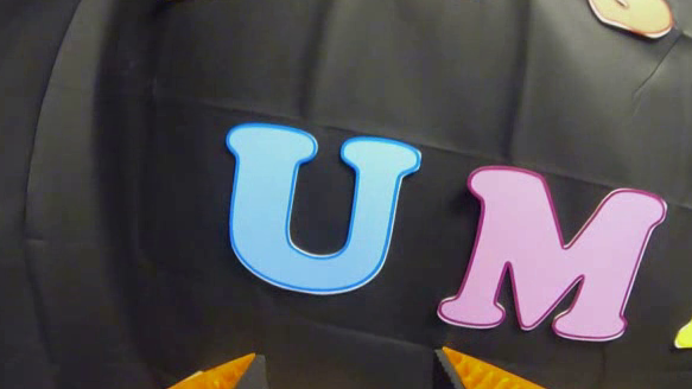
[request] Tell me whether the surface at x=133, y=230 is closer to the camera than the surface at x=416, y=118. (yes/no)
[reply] No
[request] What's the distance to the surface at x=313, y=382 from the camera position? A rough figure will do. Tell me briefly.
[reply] The depth is 27 inches.
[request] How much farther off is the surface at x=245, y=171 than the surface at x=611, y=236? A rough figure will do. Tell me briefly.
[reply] The surface at x=245, y=171 is 6 inches farther back.
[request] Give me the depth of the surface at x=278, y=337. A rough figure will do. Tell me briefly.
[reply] 27 inches or so.
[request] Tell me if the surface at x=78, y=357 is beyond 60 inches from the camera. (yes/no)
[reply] No
